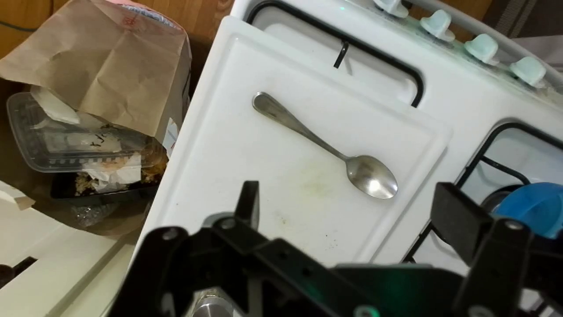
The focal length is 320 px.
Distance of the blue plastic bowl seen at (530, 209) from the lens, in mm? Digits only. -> 377
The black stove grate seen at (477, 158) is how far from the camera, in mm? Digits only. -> 411
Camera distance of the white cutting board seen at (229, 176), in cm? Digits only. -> 39.1
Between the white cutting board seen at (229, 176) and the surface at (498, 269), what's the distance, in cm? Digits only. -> 32.9
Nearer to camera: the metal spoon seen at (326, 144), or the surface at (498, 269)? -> surface at (498, 269)
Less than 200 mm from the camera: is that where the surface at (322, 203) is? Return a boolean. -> False
